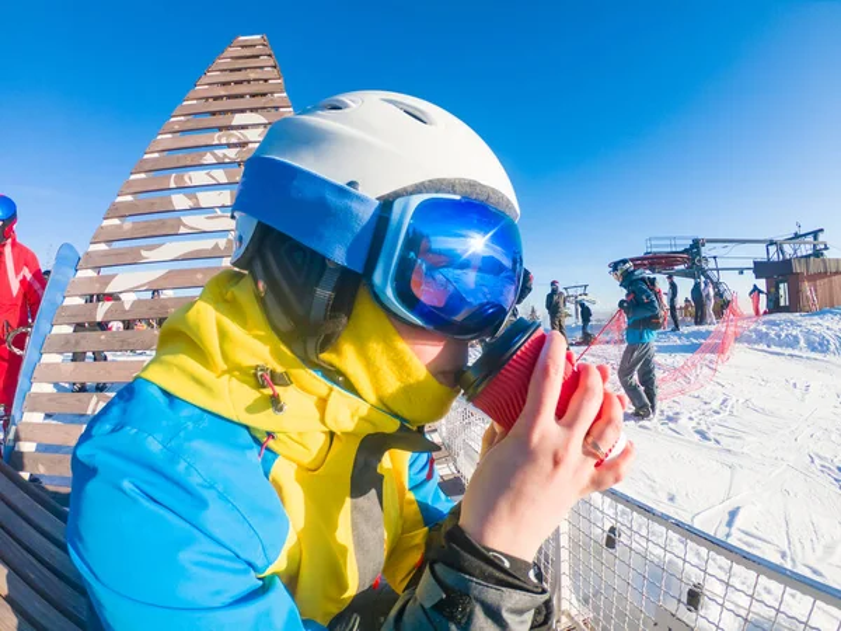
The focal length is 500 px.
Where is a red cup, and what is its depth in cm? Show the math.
Pixel: (515, 377)
Opposite edges: (480, 358), (625, 439)
Apparent size = √((625 - 480)² + (439 - 358)²) = 166 px
Physical size ≈ 12.0 cm
Depth = focal length × physical size / apparent size = 500 × 12.0 / 166 = 36.1 cm
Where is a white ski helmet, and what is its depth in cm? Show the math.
Pixel: (369, 167)
Opposite edges: (260, 288), (445, 111)
Apparent size = √((445 - 260)² + (288 - 111)²) = 256 px
Physical size ≈ 21.3 cm
Depth = focal length × physical size / apparent size = 500 × 21.3 / 256 = 41.6 cm
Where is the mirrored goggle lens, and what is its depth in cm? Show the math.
Pixel: (460, 267)
Opposite edges: (456, 199), (463, 338)
Apparent size = √((463 - 456)² + (338 - 199)²) = 139 px
Physical size ≈ 11.4 cm
Depth = focal length × physical size / apparent size = 500 × 11.4 / 139 = 41.0 cm
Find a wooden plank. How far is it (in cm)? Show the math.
Pixel: (142, 281)
Opposite edges: (67, 288), (224, 268)
Apparent size = √((224 - 67)² + (288 - 268)²) = 158 px
Physical size ≈ 36.0 cm
Depth = focal length × physical size / apparent size = 500 × 36.0 / 158 = 113.9 cm
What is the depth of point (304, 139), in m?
0.430
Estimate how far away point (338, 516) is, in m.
0.391
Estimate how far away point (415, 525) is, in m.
0.523
